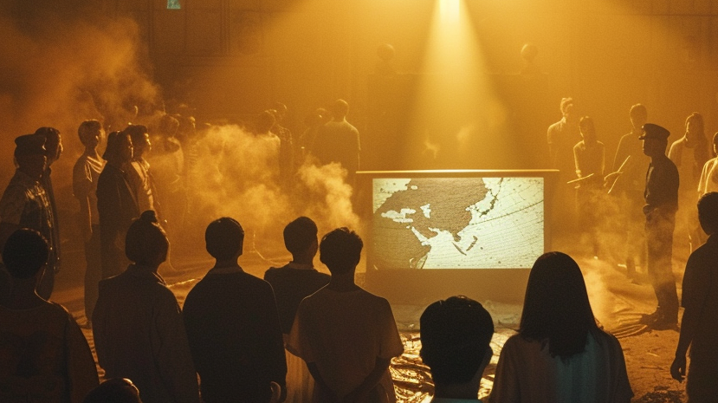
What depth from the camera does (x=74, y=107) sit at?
18.0 metres

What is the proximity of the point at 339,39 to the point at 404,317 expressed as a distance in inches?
402

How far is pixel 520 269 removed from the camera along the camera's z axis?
9457 mm

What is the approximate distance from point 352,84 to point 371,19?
1213mm

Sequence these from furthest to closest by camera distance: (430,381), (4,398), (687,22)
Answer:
(687,22)
(430,381)
(4,398)

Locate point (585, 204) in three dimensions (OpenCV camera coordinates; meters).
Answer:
(2.82, 0.04, 13.14)

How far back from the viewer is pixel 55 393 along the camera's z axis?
4.36 metres

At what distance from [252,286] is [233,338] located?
0.77 feet

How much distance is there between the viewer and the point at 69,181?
52.3 ft

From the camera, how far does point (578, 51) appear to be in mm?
18314

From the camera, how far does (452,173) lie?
9.34 m

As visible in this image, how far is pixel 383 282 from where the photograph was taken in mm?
9639

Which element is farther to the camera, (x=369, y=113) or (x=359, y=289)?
(x=369, y=113)

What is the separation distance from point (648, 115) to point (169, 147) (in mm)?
9501

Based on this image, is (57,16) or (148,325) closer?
(148,325)

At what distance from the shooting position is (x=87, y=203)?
9535mm

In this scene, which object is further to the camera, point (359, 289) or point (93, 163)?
point (93, 163)

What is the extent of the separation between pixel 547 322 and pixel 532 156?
10016mm

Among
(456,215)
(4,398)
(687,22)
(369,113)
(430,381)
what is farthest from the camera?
(687,22)

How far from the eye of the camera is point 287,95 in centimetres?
1919

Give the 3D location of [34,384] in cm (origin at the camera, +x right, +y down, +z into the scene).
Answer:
(-126, 71, 434)

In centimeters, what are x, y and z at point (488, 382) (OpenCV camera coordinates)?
(90, 126, 740)

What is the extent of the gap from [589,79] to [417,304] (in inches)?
402
